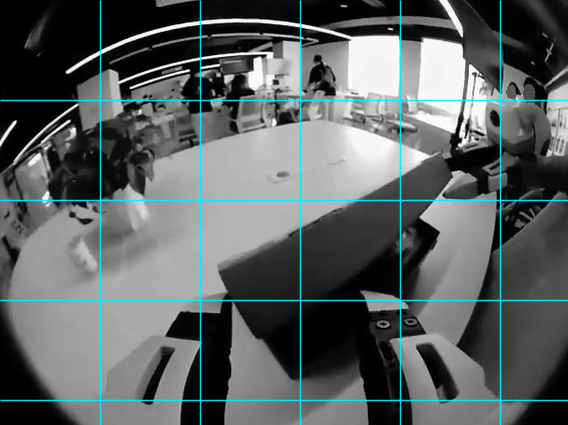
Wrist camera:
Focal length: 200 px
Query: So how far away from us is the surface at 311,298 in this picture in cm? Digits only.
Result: 9.3
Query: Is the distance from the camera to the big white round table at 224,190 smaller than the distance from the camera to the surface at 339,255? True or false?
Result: false
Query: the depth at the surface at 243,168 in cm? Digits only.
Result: 65.3
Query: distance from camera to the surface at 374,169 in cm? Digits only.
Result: 60.8
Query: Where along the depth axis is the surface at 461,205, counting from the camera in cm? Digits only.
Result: 41.9
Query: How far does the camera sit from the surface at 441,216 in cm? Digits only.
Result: 39.7
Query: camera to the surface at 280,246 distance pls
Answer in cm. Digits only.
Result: 9.8
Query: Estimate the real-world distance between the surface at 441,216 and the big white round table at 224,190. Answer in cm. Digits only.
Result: 60.3
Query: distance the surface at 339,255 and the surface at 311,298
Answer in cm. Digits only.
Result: 2.9
